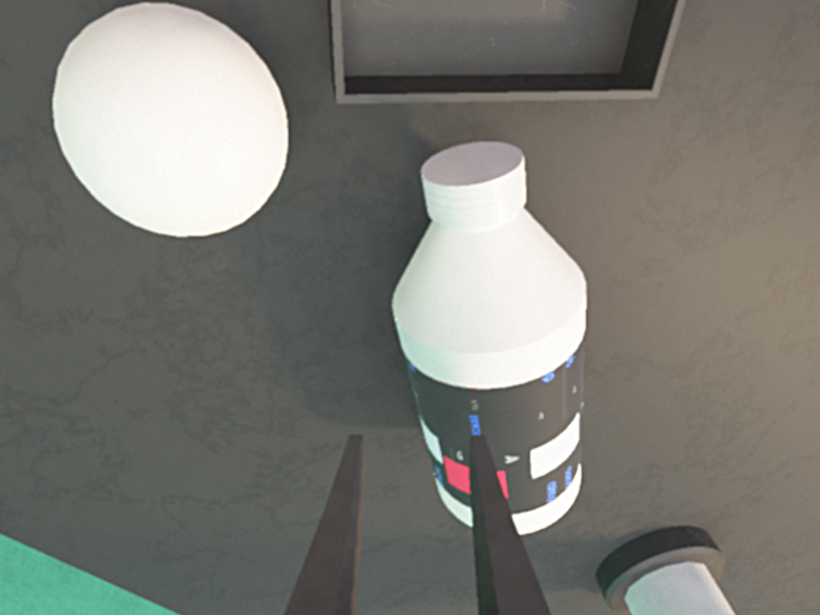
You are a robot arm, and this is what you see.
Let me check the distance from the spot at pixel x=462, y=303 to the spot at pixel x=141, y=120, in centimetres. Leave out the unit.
9.5
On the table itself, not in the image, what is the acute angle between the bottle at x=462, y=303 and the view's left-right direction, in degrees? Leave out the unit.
79
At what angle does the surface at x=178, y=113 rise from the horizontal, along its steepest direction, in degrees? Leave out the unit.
24
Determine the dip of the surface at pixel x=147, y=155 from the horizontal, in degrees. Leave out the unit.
9
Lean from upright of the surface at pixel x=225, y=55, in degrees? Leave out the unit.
24
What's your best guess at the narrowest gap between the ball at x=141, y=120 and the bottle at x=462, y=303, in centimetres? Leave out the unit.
3.9
